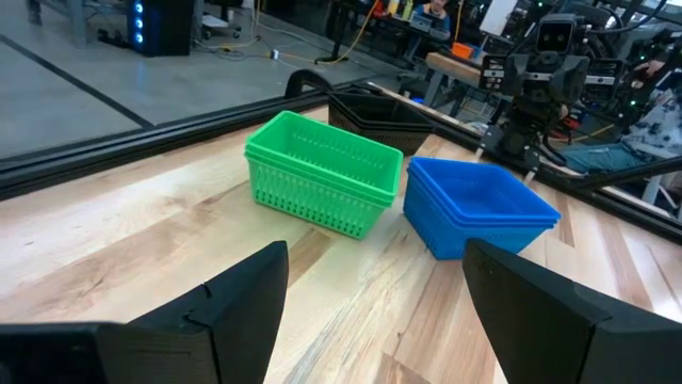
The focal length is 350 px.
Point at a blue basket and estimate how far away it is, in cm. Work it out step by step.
Pixel: (443, 235)
Edges: (404, 209), (520, 250)
Span in pixels = √((520 − 404)² + (250 − 209)²) = 123 px
Actual span ≈ 13.5 cm
Depth = focal length × actual span / span in pixels = 350 × 13.5 / 123 = 38.4 cm
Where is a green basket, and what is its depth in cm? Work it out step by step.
Pixel: (325, 172)
Edges: (246, 146), (392, 199)
Span in pixels = √((392 − 246)² + (199 − 146)²) = 155 px
Actual span ≈ 14.8 cm
Depth = focal length × actual span / span in pixels = 350 × 14.8 / 155 = 33.4 cm
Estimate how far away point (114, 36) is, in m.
2.96
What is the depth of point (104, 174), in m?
0.34
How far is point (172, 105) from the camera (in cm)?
238.5
